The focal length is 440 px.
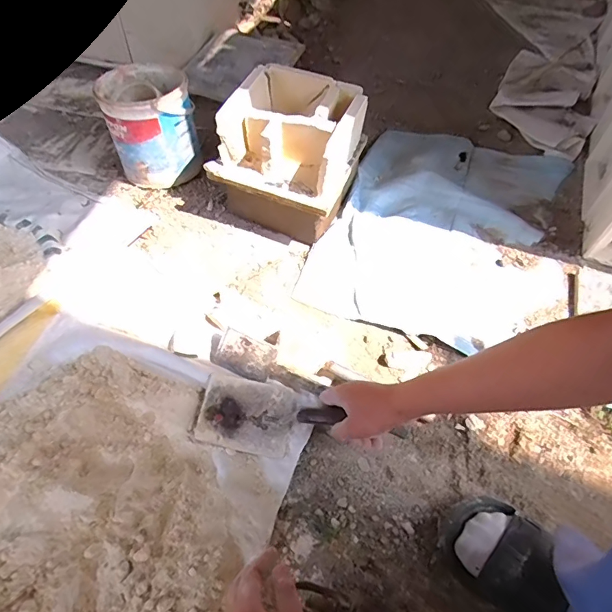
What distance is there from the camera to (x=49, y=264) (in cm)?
80.5

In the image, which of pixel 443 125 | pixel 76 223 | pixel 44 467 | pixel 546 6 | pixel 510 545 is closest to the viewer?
pixel 510 545

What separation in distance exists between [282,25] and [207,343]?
1.079 metres

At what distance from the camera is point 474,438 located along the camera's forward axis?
0.659m

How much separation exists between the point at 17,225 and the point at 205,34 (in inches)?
28.50

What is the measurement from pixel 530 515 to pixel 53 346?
30.28 inches

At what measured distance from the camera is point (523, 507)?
1.976ft

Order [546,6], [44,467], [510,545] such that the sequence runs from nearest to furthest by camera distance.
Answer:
[510,545]
[44,467]
[546,6]

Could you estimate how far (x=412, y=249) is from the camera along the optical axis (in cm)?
85.3

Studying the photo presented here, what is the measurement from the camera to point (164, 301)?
2.547 feet

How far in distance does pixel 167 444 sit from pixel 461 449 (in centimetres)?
43.4

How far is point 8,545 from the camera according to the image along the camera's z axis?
53.8 cm

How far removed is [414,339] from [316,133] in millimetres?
392

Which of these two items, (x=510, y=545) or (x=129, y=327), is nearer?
(x=510, y=545)

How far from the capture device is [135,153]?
35.08 inches

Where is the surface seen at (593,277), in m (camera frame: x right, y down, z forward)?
(0.523, -0.051, 0.793)

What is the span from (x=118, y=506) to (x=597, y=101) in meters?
1.366

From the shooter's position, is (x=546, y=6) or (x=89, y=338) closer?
(x=89, y=338)

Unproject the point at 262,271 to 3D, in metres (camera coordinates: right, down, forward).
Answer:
(-0.082, -0.066, 0.818)

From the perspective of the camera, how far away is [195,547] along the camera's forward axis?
0.547 meters

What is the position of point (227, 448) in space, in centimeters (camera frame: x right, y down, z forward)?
(-11.3, 20.5, 62.7)

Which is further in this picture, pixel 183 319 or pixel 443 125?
pixel 443 125

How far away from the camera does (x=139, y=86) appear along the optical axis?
89.1 centimetres
